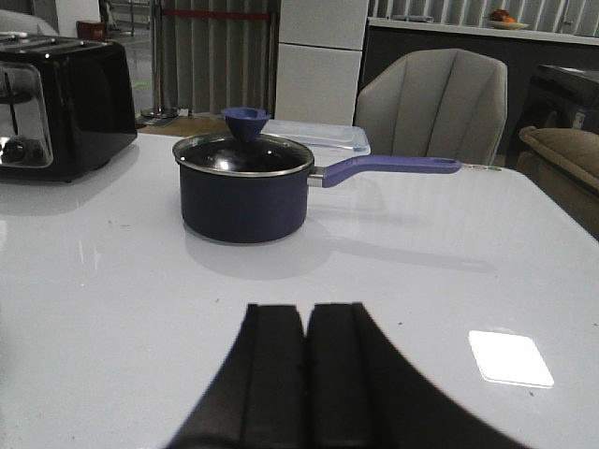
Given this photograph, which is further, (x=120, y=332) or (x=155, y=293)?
(x=155, y=293)

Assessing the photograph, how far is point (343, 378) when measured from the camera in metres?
0.09

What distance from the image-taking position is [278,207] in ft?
1.75

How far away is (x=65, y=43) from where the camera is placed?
0.71 meters

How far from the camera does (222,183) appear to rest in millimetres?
503

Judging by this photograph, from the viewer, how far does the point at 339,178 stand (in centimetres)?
56.5

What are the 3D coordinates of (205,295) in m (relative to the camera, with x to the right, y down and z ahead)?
(-0.088, 0.079, 0.446)

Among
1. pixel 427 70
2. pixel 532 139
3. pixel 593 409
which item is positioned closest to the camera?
pixel 593 409

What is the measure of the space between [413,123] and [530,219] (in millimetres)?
940

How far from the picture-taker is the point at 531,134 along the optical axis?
1660mm

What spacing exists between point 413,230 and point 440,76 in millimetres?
1064

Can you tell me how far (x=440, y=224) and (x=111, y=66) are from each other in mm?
562

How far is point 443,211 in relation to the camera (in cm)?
67.5

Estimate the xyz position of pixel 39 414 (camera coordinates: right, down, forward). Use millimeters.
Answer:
(-173, 135, 312)

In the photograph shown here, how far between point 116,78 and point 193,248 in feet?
1.28

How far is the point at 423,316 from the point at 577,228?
0.36 m

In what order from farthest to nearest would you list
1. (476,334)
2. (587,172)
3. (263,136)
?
1. (587,172)
2. (263,136)
3. (476,334)

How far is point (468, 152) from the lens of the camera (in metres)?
1.45

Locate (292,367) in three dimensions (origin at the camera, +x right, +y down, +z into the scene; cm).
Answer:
(-0.1, 2.9, 8.8)

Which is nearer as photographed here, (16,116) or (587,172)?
(16,116)

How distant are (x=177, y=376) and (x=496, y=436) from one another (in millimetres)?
319

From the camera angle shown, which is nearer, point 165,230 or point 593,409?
point 593,409

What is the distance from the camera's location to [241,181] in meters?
0.50
